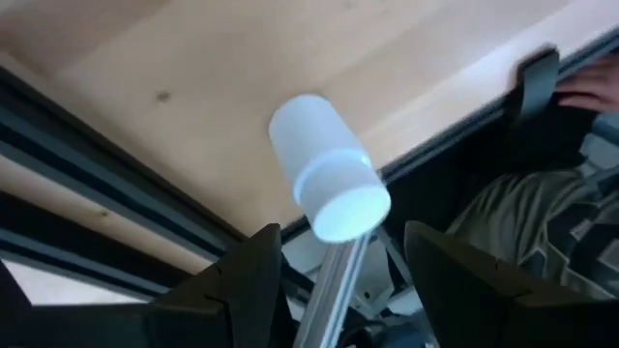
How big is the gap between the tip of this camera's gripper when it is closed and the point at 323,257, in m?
0.137

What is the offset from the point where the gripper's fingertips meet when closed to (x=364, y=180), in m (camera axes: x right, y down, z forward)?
(0.012, -0.018, 0.026)

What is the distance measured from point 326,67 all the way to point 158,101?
0.289 feet

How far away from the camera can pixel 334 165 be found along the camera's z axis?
0.466 feet

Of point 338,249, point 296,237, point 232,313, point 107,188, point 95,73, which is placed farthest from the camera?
point 296,237

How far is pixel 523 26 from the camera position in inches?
7.68

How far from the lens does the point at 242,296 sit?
0.066m

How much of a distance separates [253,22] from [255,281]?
11.7cm

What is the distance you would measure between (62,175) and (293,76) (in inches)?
4.74

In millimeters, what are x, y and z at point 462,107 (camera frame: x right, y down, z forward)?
(113, -52, 233)

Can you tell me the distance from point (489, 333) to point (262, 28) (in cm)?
14.2

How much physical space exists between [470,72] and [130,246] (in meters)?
0.263

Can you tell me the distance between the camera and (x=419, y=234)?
0.094 meters

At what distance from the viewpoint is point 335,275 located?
0.225 meters

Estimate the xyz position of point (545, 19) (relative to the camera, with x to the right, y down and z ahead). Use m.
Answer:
(0.148, -0.100, 0.197)

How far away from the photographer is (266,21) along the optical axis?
14.3 cm

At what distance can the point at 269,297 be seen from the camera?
0.280 feet

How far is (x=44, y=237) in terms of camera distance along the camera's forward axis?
16.8 cm

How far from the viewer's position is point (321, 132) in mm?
155

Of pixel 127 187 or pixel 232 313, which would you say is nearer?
pixel 232 313

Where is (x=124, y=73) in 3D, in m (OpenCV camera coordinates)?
(-0.084, -0.046, 0.139)

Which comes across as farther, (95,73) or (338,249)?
(338,249)

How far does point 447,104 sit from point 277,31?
5.49 inches

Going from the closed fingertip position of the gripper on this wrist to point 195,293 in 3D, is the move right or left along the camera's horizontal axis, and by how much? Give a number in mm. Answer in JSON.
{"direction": "left", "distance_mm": 33}

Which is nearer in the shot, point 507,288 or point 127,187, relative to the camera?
point 507,288

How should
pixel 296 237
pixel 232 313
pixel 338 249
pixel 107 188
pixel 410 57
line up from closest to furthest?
pixel 232 313 → pixel 107 188 → pixel 410 57 → pixel 338 249 → pixel 296 237

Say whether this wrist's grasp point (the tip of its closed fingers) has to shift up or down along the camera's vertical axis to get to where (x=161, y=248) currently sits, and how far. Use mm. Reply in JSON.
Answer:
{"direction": "down", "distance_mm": 34}
